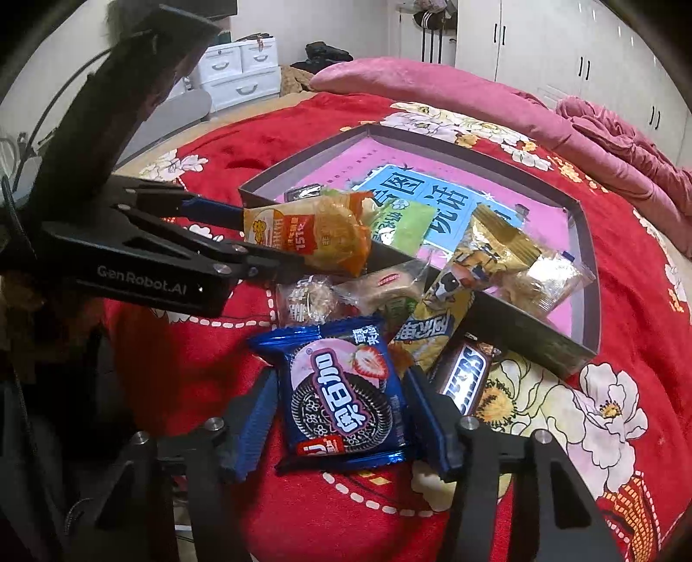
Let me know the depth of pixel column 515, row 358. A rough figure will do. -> Approx. 14 cm.
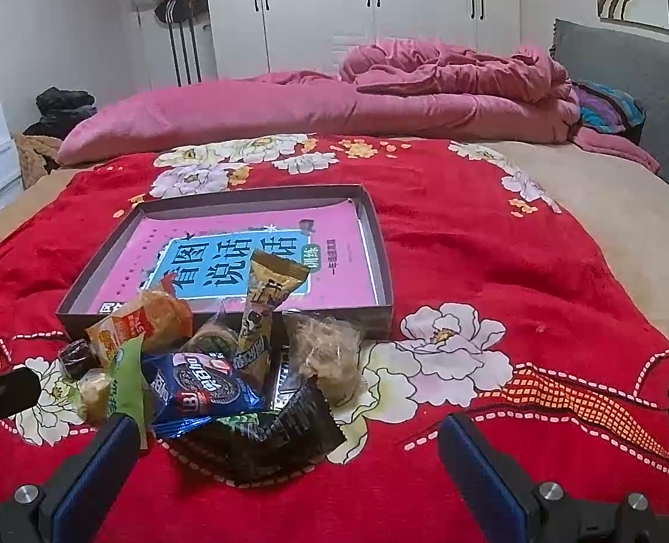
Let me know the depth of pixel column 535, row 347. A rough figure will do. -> Approx. 26 cm.
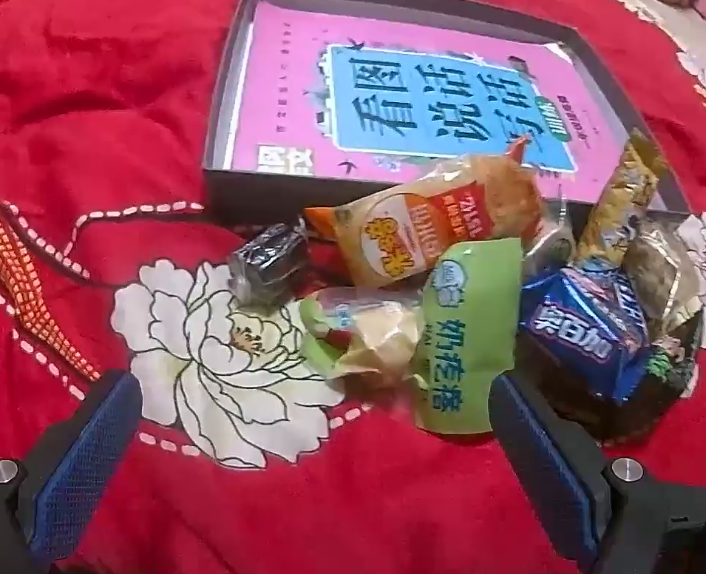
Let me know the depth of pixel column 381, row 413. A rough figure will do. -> Approx. 18 cm.
